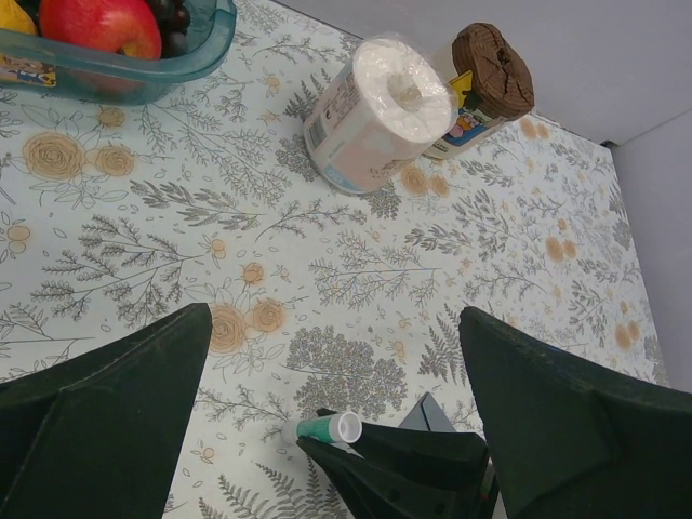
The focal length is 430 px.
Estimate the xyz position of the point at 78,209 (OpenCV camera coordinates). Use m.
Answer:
(-0.194, -0.041, 0.314)

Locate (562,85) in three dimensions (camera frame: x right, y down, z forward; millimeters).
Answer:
(353, -278, 658)

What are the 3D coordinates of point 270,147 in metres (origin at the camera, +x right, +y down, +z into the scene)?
(-0.065, -0.114, 0.415)

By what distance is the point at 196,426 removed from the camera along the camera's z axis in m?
0.315

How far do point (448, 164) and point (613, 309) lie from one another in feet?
1.194

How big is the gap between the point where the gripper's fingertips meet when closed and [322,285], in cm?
25.3

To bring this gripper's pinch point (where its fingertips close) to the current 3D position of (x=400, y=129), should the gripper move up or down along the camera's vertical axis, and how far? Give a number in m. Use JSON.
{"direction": "up", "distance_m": 0.131}

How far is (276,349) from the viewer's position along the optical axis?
36.2 centimetres

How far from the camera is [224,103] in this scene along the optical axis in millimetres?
403

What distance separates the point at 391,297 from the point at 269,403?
6.54 inches

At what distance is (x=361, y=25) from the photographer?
0.527 meters

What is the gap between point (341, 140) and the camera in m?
0.386

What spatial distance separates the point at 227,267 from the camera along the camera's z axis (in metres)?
0.361

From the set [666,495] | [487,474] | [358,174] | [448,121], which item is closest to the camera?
[666,495]

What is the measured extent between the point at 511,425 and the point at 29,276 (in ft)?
1.035

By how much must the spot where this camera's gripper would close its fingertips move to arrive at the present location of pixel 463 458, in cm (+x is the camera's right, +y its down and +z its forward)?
(7.9, 10.2, 11.0)

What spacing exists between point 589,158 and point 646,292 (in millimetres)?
252

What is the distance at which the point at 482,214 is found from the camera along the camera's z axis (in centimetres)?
55.3

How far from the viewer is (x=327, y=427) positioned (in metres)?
0.289

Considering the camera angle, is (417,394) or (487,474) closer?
(487,474)

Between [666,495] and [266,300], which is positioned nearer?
[666,495]

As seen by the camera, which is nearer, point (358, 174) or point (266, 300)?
point (266, 300)

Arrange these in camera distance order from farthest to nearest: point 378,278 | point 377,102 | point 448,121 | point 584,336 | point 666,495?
point 584,336, point 378,278, point 448,121, point 377,102, point 666,495

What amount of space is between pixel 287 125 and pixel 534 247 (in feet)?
1.253

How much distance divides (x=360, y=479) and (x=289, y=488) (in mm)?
88

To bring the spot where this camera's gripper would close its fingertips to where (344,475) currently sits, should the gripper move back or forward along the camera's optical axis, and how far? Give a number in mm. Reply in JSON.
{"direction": "forward", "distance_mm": 146}

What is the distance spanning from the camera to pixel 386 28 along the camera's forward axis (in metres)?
0.541
